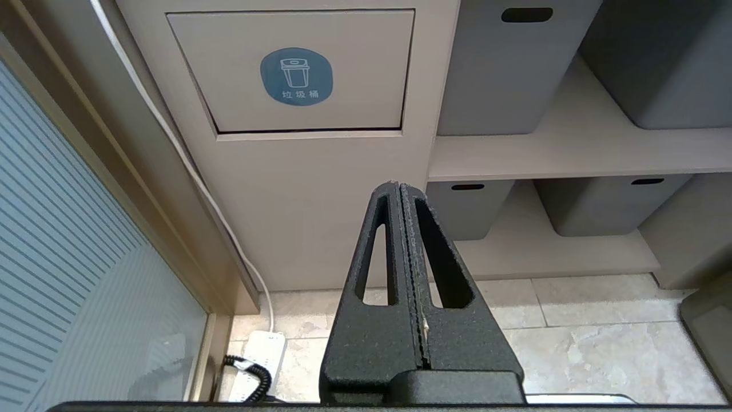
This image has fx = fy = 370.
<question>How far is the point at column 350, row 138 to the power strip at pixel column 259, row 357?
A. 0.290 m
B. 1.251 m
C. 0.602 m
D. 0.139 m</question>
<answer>C.</answer>
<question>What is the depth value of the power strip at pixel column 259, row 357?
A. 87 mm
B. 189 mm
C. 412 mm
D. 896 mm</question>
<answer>D.</answer>
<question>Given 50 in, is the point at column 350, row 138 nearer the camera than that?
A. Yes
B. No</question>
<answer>A.</answer>
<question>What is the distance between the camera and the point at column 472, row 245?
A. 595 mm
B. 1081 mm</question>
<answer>B.</answer>
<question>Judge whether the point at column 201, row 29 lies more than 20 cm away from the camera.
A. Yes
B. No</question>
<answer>A.</answer>
